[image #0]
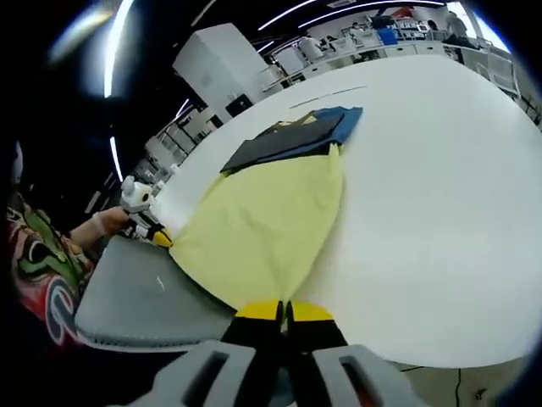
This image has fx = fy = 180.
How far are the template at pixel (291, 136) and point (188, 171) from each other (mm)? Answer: 784 millimetres
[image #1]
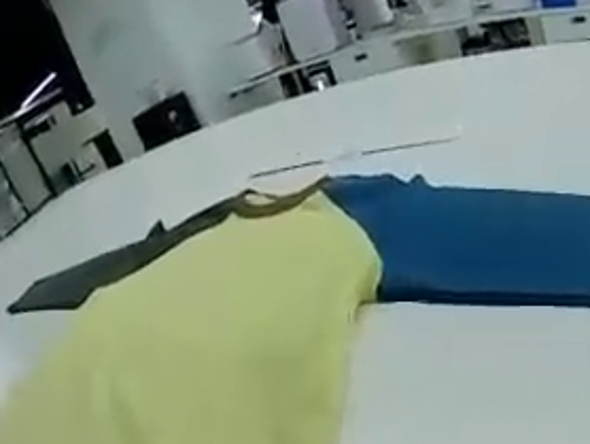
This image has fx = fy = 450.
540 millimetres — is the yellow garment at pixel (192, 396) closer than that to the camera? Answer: Yes
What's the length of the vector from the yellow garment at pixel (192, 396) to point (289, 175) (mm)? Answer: 357 millimetres
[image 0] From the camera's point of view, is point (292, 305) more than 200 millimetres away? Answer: No
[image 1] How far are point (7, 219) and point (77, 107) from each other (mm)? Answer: 2710 millimetres
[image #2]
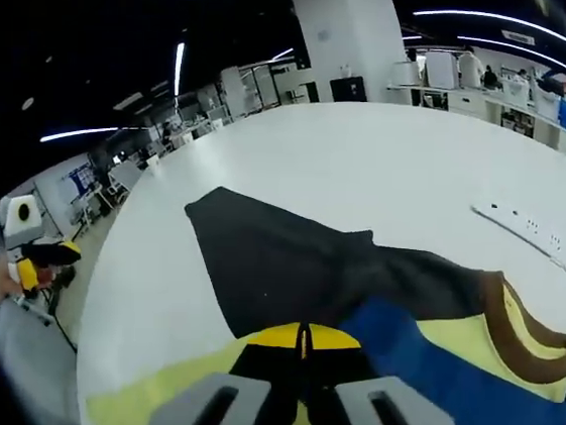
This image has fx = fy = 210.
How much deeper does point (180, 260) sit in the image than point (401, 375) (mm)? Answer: 169 millimetres
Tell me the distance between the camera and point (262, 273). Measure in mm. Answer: 197 millimetres
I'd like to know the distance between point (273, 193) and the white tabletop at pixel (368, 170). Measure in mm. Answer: 153 millimetres
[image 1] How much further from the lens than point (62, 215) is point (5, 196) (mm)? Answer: 3844 millimetres
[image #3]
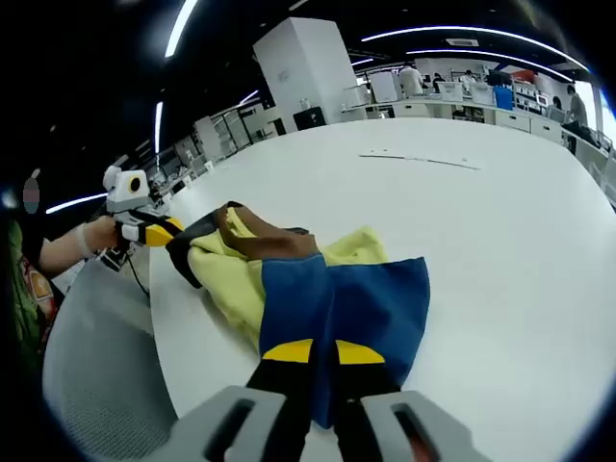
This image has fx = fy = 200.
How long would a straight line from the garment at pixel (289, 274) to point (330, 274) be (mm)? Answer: 25 millimetres
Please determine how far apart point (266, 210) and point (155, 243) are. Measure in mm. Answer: 217 millimetres
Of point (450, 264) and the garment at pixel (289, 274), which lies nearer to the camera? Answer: The garment at pixel (289, 274)
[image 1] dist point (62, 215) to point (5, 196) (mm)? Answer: 4990 millimetres
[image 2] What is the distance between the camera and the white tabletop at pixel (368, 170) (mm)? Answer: 311 millimetres
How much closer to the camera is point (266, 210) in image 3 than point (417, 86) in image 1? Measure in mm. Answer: 424 millimetres
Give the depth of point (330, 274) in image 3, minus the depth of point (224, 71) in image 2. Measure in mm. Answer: -4433 millimetres
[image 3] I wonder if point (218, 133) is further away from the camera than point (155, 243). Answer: Yes
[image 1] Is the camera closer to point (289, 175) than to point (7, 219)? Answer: Yes
